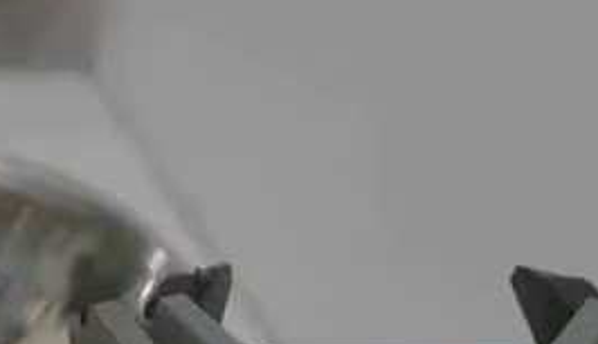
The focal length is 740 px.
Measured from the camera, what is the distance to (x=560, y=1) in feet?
1.525

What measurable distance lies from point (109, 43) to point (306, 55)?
39.8cm

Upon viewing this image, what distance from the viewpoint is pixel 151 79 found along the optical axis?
2.900 feet

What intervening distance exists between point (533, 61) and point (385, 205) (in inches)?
7.03

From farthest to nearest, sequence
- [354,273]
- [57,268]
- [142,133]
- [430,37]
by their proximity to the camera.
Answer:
[142,133] > [354,273] > [430,37] > [57,268]

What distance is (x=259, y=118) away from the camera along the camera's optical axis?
732 mm

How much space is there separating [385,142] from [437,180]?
6.2 cm

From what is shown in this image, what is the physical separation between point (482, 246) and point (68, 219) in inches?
11.29

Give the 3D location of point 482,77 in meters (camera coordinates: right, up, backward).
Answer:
(0.132, 0.068, -0.519)

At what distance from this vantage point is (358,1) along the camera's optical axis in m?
0.612

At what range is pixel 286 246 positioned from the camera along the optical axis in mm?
712

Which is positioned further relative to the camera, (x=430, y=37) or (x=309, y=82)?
(x=309, y=82)

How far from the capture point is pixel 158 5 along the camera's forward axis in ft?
2.858

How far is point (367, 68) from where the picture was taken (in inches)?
23.99

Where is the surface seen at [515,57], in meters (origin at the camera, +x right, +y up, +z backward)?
(0.150, 0.079, -0.496)

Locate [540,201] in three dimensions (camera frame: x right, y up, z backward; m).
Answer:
(0.163, -0.019, -0.489)

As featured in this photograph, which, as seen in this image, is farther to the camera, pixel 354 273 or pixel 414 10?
pixel 354 273

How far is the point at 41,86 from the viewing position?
0.849 metres

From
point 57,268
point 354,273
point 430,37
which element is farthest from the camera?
point 354,273

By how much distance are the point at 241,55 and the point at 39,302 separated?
0.355 meters

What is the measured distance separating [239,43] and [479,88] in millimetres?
307

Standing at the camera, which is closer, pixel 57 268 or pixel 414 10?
pixel 57 268

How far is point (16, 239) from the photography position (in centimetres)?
49.6
